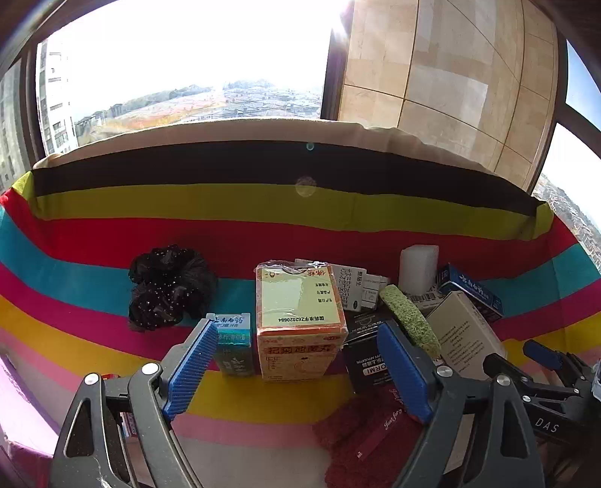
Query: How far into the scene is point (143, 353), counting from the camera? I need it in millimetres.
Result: 166 millimeters
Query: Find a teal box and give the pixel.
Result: (233, 343)
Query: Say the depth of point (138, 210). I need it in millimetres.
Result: 217 millimeters
